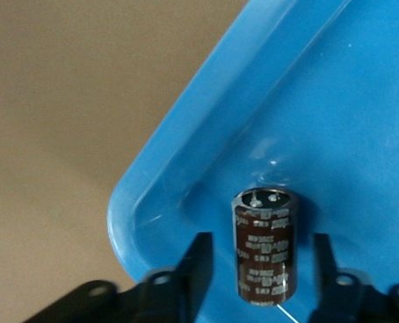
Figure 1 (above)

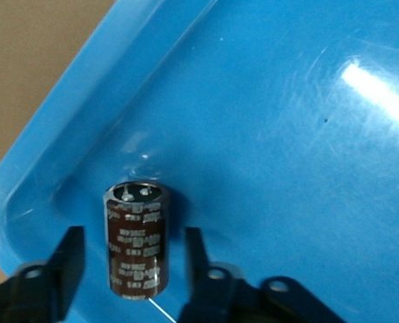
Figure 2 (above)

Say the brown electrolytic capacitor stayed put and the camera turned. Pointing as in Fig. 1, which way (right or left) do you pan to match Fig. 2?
Right.

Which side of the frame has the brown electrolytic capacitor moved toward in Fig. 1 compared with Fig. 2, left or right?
Right.

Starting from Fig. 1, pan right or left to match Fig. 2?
Right.

